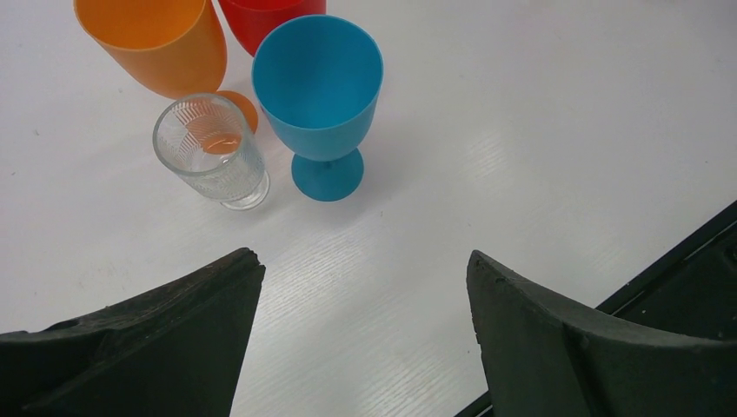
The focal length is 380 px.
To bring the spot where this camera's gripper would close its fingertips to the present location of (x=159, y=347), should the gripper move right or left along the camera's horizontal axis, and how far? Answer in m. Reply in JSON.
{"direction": "left", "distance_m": 0.042}

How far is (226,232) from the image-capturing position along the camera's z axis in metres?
0.37

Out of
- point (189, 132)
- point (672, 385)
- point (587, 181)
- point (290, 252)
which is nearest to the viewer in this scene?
point (672, 385)

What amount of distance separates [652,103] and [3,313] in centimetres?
70.9

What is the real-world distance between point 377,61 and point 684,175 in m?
0.39

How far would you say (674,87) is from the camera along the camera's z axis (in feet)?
1.48

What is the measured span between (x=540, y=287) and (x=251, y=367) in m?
0.31

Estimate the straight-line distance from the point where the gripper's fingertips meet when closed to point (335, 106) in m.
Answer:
0.20

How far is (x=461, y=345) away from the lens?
0.35 m

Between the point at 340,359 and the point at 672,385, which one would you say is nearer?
the point at 672,385

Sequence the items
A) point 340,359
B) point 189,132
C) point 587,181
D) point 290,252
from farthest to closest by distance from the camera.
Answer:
1. point 587,181
2. point 290,252
3. point 340,359
4. point 189,132

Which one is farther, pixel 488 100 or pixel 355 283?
pixel 488 100

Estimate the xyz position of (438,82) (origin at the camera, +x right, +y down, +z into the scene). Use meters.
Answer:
(0.074, -0.149, 0.431)

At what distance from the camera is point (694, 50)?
1.529 ft

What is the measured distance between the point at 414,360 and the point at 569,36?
16.70 inches

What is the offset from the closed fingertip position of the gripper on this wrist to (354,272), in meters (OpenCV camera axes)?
(-0.014, 0.041, 0.218)

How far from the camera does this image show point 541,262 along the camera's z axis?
38.2cm

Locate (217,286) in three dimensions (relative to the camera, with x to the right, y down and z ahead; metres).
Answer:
(-0.046, 0.021, 0.110)

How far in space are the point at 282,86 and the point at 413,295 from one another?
0.22 metres

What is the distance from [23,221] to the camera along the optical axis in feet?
1.18

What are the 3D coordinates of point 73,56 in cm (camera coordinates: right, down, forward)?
(-33.2, -17.3, 41.2)

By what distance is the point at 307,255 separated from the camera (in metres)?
0.37

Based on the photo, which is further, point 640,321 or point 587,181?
point 587,181

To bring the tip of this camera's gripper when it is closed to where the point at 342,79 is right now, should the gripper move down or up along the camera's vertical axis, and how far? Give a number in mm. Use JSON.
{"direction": "up", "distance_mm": 118}

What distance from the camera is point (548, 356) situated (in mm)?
77

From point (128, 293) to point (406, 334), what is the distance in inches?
10.37

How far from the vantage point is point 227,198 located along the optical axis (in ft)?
1.05
